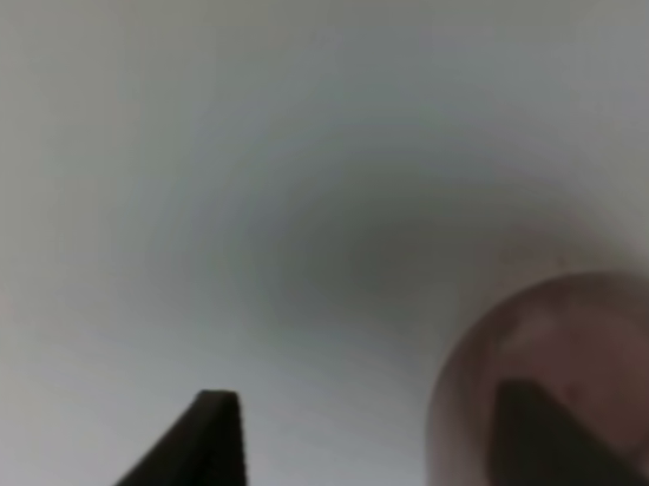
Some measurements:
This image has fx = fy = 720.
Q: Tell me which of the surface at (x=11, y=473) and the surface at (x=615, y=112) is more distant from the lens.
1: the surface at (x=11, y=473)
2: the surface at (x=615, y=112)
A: 1
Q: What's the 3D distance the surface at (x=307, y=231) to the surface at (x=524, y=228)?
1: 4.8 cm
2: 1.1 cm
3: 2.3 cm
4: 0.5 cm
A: 1
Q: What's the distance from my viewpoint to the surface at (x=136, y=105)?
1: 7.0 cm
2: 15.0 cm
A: 2
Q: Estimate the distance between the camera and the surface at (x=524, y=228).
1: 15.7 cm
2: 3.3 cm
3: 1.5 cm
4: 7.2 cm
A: 1
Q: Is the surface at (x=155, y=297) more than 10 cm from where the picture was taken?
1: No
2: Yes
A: 2
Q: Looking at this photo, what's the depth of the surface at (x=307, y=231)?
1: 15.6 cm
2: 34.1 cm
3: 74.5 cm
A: 1
